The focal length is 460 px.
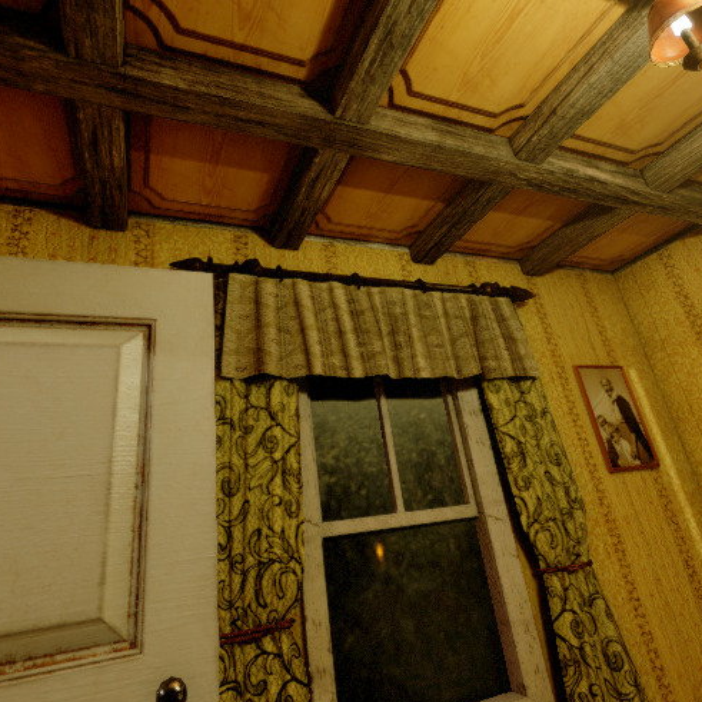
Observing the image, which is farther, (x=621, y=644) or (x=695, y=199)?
(x=695, y=199)

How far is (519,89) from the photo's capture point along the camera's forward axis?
1755 millimetres

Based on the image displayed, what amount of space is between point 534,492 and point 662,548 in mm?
989

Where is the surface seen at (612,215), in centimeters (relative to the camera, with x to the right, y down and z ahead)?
(141, -75, 252)

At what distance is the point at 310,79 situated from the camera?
61.9 inches

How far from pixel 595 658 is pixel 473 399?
47.1 inches

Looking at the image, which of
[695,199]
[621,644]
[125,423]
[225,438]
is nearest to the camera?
[125,423]

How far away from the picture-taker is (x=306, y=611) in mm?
1800

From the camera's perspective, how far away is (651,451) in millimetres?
2918

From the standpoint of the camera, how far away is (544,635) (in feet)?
7.23

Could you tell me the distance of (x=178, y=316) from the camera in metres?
1.13

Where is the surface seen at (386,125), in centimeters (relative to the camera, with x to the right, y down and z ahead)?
(13, -87, 171)

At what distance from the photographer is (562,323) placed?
9.98 feet

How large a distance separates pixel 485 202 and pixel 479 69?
695mm

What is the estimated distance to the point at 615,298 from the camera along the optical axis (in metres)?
3.37

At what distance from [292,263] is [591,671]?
2.25 meters

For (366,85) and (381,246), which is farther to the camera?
(381,246)

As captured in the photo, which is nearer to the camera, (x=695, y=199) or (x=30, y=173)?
(x=30, y=173)

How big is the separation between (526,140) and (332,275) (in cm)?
104

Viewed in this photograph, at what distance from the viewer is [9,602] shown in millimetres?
826

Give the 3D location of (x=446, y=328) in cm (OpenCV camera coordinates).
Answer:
(50, -13, 243)

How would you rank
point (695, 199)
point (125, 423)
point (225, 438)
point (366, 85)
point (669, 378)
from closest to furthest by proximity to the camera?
1. point (125, 423)
2. point (366, 85)
3. point (225, 438)
4. point (695, 199)
5. point (669, 378)

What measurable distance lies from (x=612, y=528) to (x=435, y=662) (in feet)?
4.01
